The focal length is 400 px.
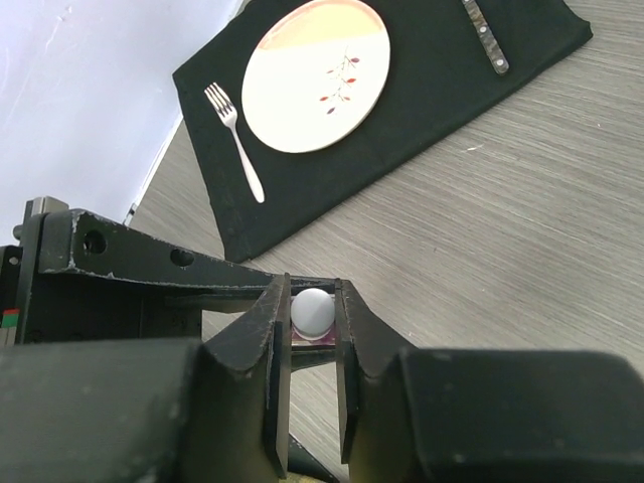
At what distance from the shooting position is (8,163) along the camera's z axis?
1.709ft

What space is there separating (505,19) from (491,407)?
475 millimetres

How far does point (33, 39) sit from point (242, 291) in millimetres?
525

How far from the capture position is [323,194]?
1.527 feet

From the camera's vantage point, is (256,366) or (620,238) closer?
(256,366)

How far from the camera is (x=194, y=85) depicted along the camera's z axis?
60.1 cm

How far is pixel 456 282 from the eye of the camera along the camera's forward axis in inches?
15.44

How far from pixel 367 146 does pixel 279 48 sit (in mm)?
202

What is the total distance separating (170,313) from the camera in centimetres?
17.6

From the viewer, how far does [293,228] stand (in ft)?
1.564

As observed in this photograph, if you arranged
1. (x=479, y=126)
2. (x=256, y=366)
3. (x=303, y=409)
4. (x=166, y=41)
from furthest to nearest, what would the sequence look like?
(x=166, y=41) → (x=303, y=409) → (x=479, y=126) → (x=256, y=366)

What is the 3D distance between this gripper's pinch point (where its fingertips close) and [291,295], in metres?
0.020

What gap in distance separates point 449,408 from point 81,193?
70.8 cm

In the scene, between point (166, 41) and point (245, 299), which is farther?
point (166, 41)

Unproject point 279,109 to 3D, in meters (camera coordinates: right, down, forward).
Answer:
(-0.058, -0.172, 0.512)

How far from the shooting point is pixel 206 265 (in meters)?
0.155

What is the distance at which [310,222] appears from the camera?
1.555 ft

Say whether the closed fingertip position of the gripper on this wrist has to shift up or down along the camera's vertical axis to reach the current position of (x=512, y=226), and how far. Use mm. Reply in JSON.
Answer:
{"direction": "up", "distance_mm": 32}

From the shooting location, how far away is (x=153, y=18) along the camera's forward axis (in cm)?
56.9

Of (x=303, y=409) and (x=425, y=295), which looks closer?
(x=425, y=295)

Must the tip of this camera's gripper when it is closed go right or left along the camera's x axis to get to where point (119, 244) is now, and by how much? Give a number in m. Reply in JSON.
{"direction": "left", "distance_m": 0.065}

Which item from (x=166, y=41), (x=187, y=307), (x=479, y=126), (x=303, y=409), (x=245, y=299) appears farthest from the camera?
(x=166, y=41)

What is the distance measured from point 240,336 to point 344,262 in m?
0.363

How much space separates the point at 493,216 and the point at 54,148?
1.917 feet

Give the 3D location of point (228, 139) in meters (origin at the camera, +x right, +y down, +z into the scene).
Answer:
(-0.132, -0.142, 0.551)

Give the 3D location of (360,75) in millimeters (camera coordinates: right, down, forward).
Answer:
(44, -196, 466)

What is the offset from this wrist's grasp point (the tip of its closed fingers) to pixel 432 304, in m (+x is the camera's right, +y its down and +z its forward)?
(0.113, 0.046, 0.249)
